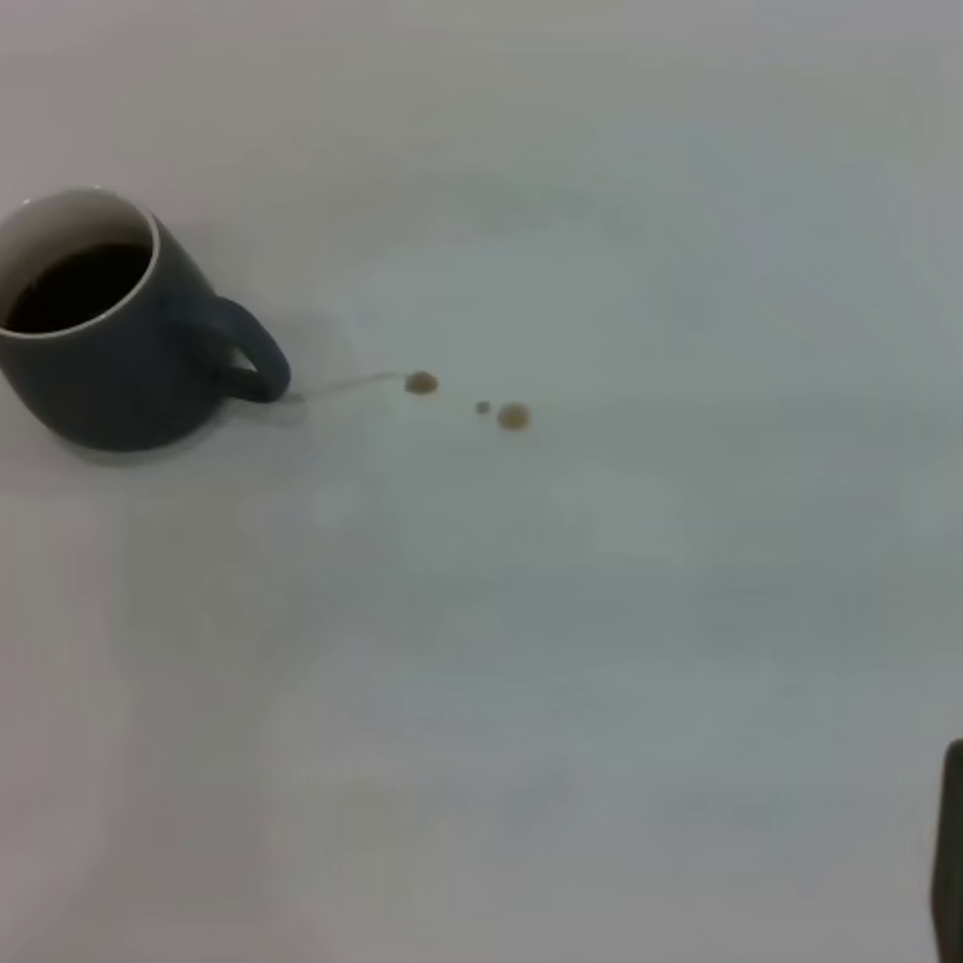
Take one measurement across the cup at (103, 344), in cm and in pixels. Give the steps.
Physical size ≈ 9.7 cm
Edge pixels: (34, 413), (189, 262)
Size in pixels = √((189 − 34)² + (413 − 262)²) = 216 px
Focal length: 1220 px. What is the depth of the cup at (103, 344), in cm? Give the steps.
Depth = focal length × physical size ÷ size in pixels = 1220 × 9.7 ÷ 216 = 54.8 cm
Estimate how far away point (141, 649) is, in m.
0.513
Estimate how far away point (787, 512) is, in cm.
54.0
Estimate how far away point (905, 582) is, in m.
0.522
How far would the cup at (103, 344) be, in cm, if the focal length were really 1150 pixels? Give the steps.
Depth = focal length × physical size ÷ size in pixels = 1150 × 9.7 ÷ 216 = 51.6 cm
